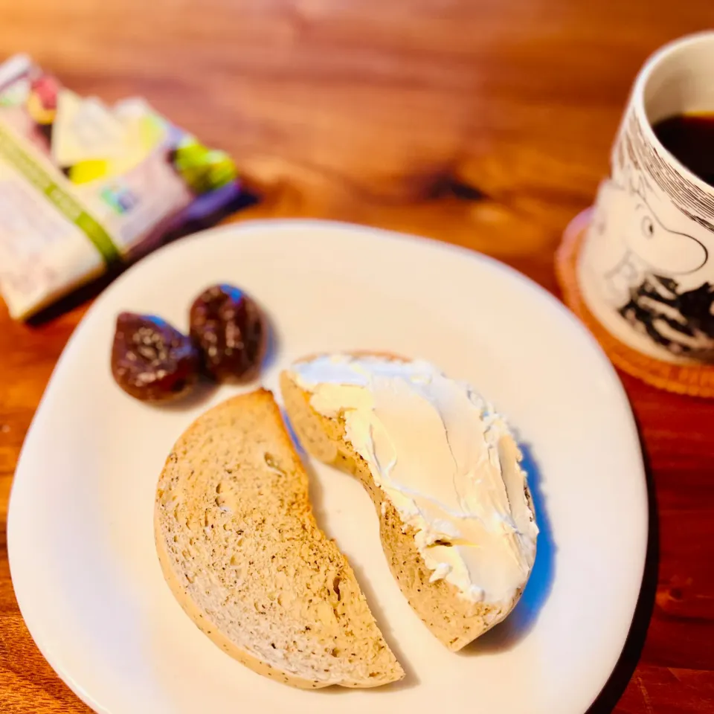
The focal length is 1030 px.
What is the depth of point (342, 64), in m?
0.46
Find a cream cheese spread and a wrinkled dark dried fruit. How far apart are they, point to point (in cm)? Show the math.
Cream cheese spread: pixel (436, 466), depth ≈ 31.0 cm
Wrinkled dark dried fruit: pixel (228, 333), depth ≈ 34.9 cm
Gap across the image ≈ 7.9 cm
Depth gap = 34.9 - 31.0 = 3.9 cm
Straight-line distance = √(gap across the image² + depth gap²) = √(7.9² + 3.9²) = 8.8 cm
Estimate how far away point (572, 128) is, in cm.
43.3
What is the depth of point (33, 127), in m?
0.40
